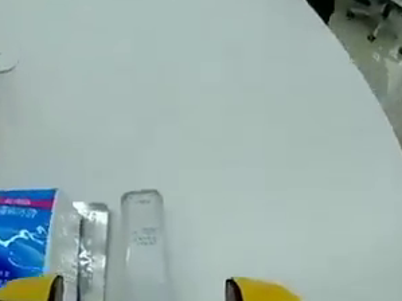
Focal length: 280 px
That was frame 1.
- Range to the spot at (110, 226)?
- Close to 7.6 inches.
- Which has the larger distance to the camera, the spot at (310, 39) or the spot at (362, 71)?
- That would be the spot at (362, 71).
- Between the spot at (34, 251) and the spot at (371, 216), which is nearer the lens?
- It's the spot at (34, 251).
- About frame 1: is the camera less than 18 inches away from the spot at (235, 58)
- Yes
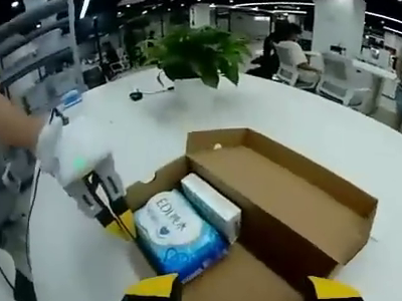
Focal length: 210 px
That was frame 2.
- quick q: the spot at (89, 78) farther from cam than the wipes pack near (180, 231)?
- Yes
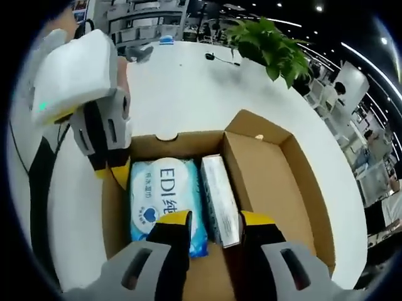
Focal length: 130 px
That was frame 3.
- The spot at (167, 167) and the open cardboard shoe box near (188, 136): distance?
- That's roughly 1.9 inches.
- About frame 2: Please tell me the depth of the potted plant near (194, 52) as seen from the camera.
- I'd estimate 25.0 inches.
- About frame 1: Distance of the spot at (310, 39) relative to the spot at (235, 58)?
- Around 5.3 inches, point to point.
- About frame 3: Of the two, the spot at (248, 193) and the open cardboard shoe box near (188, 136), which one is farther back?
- The open cardboard shoe box near (188, 136), I'd say.
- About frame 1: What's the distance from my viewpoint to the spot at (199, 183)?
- I'd estimate 8.8 inches.
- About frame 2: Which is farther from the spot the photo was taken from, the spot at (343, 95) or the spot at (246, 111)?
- The spot at (343, 95) lies farther out.
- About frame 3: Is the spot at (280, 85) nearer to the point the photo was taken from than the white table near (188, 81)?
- No
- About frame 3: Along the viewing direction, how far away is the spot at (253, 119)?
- The camera is 6.8 inches from the spot at (253, 119).
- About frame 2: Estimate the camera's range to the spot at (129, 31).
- It's roughly 184.9 inches from the lens.
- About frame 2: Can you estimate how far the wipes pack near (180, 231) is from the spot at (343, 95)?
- Estimated: 96.2 inches.
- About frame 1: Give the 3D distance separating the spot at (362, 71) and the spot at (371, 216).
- It comes to 72.4 inches.
